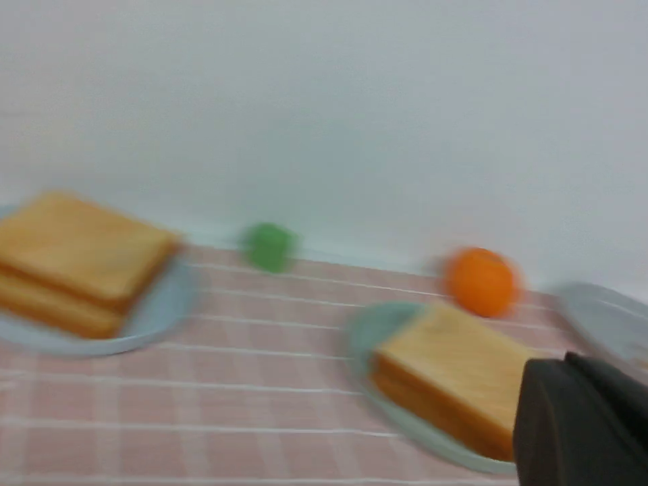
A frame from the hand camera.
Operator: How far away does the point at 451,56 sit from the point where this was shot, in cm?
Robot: Approximately 56cm
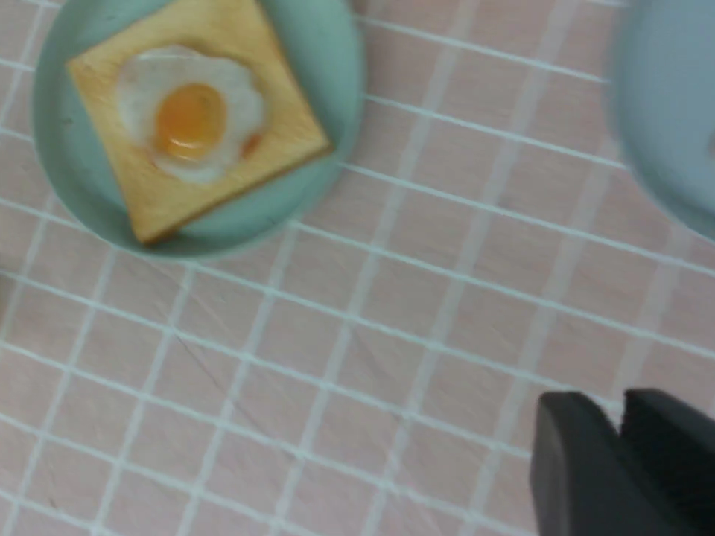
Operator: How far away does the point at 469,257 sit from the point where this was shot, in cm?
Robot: Approximately 37cm
